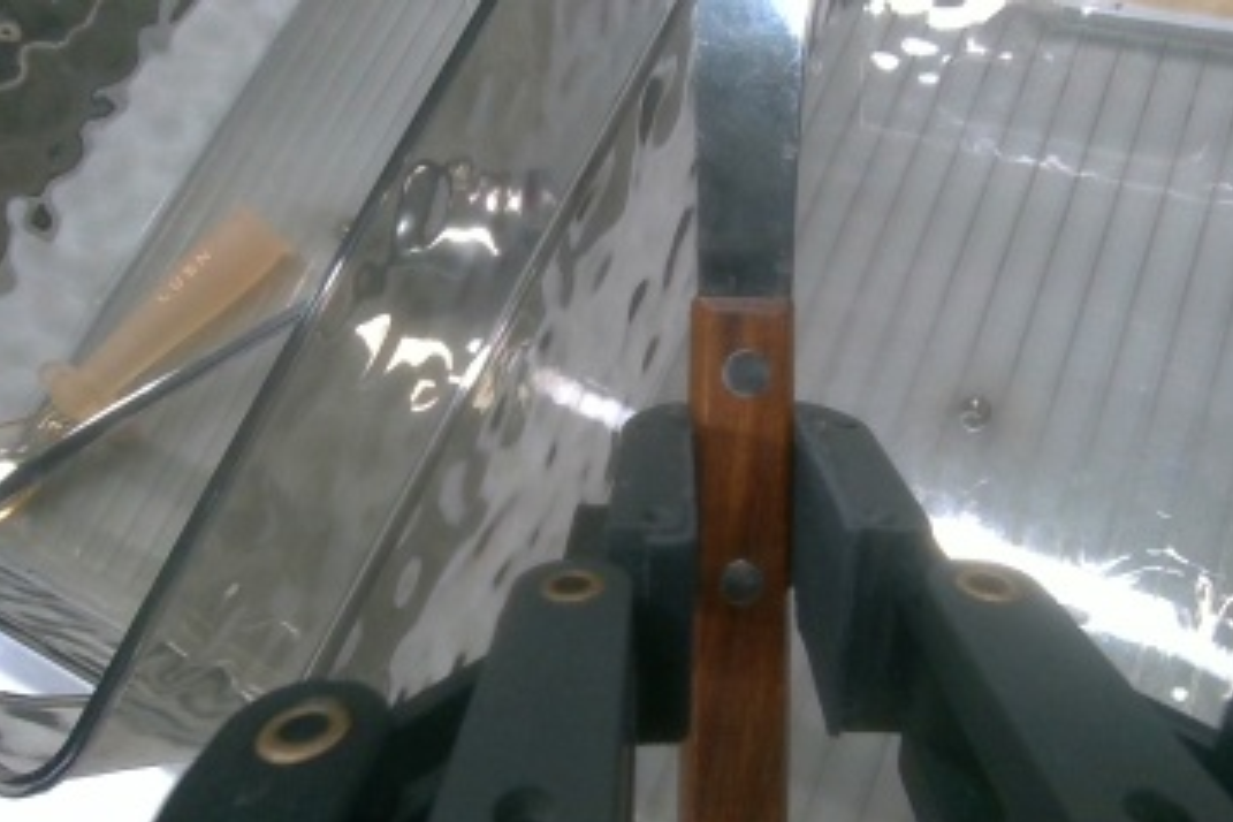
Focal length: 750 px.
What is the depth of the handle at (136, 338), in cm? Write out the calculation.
True size ≈ 7.9 cm
Edges: (54, 407), (270, 228)
Size in the image = √((270 − 54)² + (407 − 228)²) = 281 px
Depth = focal length × true size ÷ size in the image = 750 × 7.9 ÷ 281 = 21.1 cm
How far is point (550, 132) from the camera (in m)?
0.179
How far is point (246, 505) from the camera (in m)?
0.128
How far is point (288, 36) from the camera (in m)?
0.266
